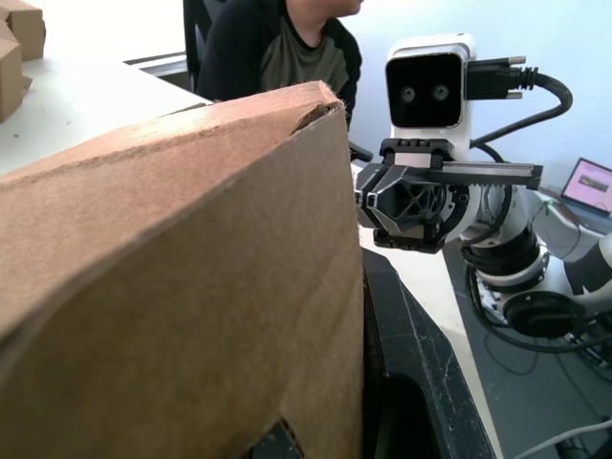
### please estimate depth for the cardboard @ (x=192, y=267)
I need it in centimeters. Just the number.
4.6

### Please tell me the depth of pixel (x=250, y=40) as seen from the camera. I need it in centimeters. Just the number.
89.1

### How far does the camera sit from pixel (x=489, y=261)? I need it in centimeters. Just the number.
33.4

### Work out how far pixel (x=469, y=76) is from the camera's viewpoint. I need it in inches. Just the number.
7.6

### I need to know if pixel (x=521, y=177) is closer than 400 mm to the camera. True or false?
true

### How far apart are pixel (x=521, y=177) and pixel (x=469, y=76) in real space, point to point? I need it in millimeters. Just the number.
60

